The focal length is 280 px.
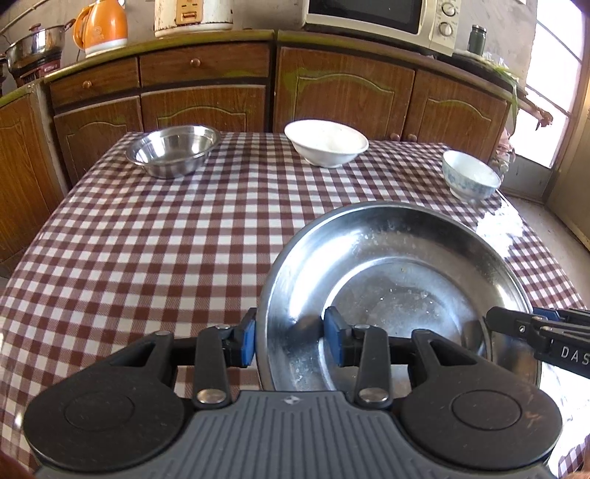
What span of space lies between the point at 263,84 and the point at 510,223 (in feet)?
2.218

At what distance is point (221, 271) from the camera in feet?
0.943

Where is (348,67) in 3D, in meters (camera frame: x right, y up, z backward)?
(0.143, 0.478, -0.589)

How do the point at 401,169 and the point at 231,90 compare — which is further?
the point at 231,90

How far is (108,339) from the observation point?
0.686 feet

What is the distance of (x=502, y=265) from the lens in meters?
0.174

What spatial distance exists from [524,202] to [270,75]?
204.2 cm

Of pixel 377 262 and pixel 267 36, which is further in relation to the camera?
pixel 267 36

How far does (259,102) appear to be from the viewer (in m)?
0.666

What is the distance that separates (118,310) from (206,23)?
815mm

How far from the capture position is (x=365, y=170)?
0.483m

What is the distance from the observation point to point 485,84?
0.564 m

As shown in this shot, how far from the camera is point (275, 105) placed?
2.196ft

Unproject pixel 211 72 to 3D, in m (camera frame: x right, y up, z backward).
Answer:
(-0.217, 0.475, -0.594)

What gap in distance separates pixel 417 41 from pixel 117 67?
34.35 inches

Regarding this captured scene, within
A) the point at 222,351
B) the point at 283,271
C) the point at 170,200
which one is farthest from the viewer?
the point at 170,200

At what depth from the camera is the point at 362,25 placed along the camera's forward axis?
553mm

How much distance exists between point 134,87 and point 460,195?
2.839 feet

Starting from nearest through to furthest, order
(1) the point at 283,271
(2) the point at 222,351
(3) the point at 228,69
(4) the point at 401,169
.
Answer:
(2) the point at 222,351 < (1) the point at 283,271 < (4) the point at 401,169 < (3) the point at 228,69

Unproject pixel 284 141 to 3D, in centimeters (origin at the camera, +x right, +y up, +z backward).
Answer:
(-2.0, 23.3, -55.3)

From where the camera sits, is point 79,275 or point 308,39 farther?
point 308,39

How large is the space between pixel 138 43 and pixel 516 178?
7.559ft

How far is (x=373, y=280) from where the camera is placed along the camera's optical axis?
191 millimetres
